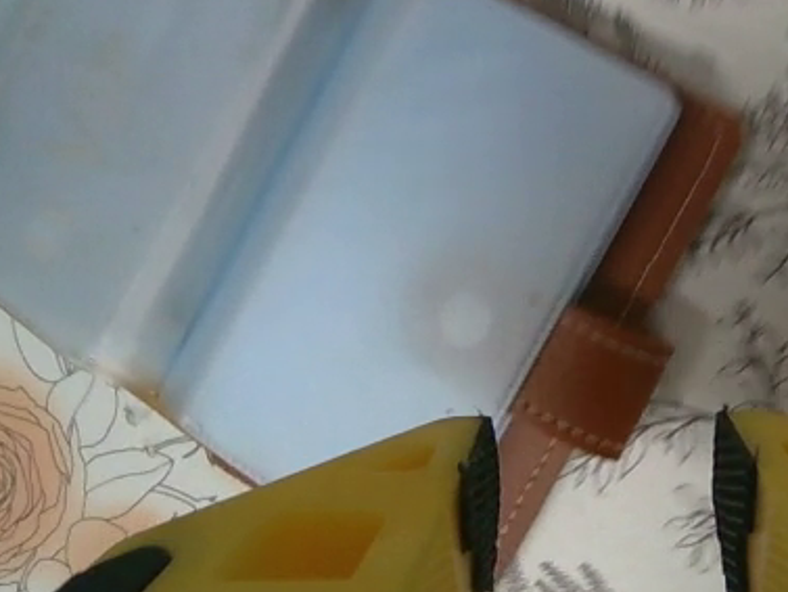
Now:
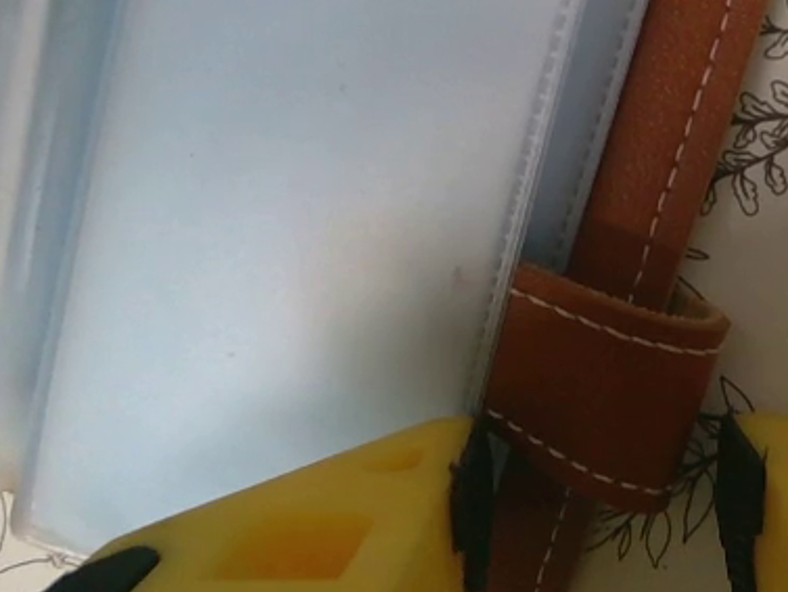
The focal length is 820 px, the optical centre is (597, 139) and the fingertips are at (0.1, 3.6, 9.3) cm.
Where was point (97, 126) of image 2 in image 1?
[290, 156]
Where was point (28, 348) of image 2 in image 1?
[190, 291]
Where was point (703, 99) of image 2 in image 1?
[685, 210]
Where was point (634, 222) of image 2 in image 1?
[628, 278]
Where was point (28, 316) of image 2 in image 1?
[197, 271]
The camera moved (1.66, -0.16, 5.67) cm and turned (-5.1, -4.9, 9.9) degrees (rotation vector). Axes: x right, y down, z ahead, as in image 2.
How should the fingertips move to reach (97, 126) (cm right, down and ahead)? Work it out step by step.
Same point in image 1: (290, 156)
Lens distortion: small
Without the rotation = (290, 156) rotated by (5.1, 4.9, -9.9) degrees = (369, 129)
Parallax in x = 369 - 97 = 272 px
Pixels from centre = 369 - 597 = -228 px
Depth = (focal length * move right - pixels from centre * move ahead) / parallax = (820 * 1.66 - (-228) * 5.67) / 272 = (1361.2 - (-1292.76)) / 272 = 2653.96 / 272 = 9.8 cm
Right of the camera = (x - centre x) * depth / focal length = (97 - 597) * 9.8 / 820 = -6.0 cm
Down from the camera = (y - centre y) * depth / focal length = (126 - 139) * 9.8 / 820 = -0.2 cm
Offset = (right, down, depth) - fingertips = (-6.0, -0.2, 9.8) - (0.1, 3.6, 9.3) = (-6.1, -3.8, 0.5) cm
Between the fingers? no
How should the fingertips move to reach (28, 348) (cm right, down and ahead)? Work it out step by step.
Same point in image 1: (190, 291)
Lens distortion: small
Without the rotation = (190, 291) rotated by (5.1, 4.9, -9.9) degrees = (303, 271)
Parallax in x = 303 - 28 = 275 px
Pixels from centre = 303 - 597 = -294 px
Depth = (focal length * move right - pixels from centre * move ahead) / parallax = (820 * 1.66 - (-294) * 5.67) / 275 = (1361.2 - (-1666.98)) / 275 = 3028.18 / 275 = 11.0 cm
Right of the camera ~ -7.8 cm
Down from the camera ~ 2.8 cm
Offset = (right, down, depth) - fingertips = (-7.8, 2.8, 11.0) - (0.1, 3.6, 9.3) = (-7.9, -0.8, 1.7) cm
Between the fingers? no
